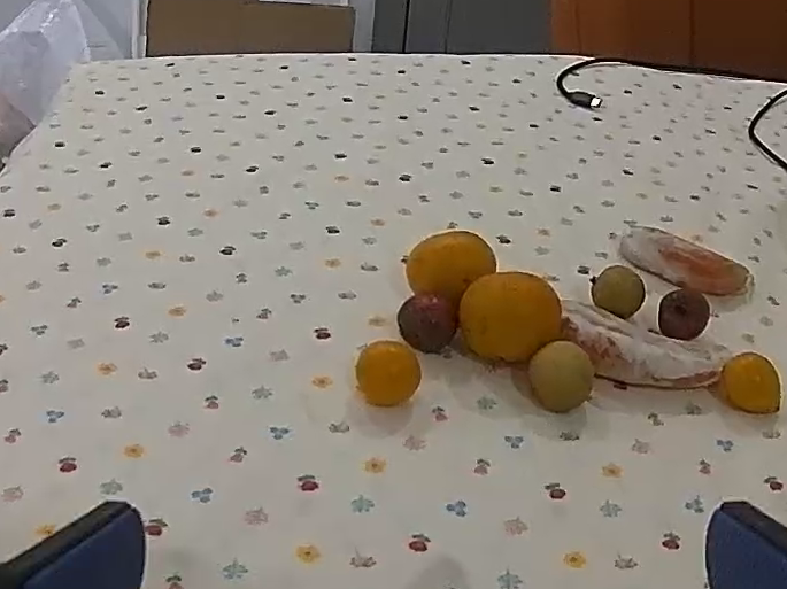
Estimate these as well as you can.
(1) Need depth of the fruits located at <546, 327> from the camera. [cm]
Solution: That's 33.5 cm.
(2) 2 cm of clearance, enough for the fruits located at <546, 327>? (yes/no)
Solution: no
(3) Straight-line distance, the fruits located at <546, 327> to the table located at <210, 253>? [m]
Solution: They're about 0.167 m apart.
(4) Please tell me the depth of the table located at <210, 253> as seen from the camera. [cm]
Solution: The table located at <210, 253> sits about 39.9 cm away.
